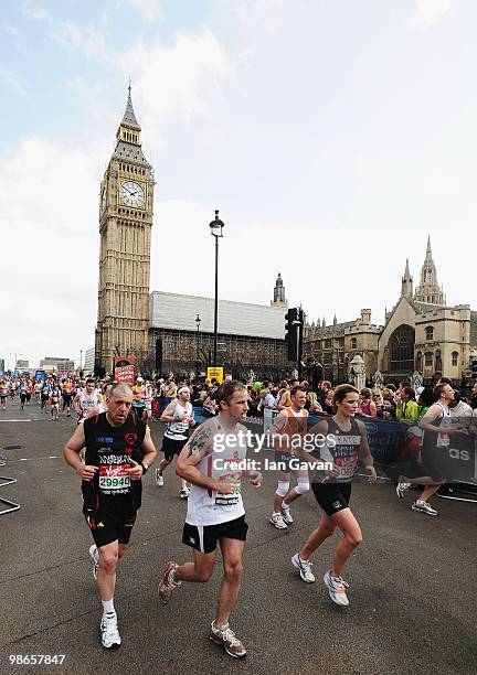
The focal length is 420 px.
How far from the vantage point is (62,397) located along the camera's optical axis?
87.2 feet

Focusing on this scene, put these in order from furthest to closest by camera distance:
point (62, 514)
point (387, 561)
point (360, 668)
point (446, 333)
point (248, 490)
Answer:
point (446, 333)
point (248, 490)
point (62, 514)
point (387, 561)
point (360, 668)

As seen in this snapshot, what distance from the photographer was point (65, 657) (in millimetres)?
2945

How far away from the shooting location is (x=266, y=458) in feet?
20.2

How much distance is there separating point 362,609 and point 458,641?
0.75 meters

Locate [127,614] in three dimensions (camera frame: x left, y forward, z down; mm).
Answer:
(928, 3498, 2321)

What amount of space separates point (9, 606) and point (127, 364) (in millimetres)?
13684

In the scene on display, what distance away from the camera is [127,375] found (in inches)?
611

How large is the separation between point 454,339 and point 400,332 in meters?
10.1

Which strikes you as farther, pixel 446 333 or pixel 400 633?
pixel 446 333

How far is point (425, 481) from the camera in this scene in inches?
270

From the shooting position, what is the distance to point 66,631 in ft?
10.7

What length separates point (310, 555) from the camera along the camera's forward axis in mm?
4453

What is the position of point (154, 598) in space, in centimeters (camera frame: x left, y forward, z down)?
(76, 378, 236)

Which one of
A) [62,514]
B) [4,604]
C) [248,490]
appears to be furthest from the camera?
[248,490]

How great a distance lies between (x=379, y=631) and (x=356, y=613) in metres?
0.26

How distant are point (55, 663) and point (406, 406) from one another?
8.03 meters

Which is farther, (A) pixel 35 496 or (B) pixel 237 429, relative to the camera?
(A) pixel 35 496

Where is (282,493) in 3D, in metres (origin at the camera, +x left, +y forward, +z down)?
(-0.59, 5.66, 2.11)

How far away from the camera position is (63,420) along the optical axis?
18500mm

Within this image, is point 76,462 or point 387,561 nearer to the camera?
point 76,462

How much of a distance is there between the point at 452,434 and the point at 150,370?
76.0 meters

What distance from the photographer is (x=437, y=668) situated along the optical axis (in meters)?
2.92
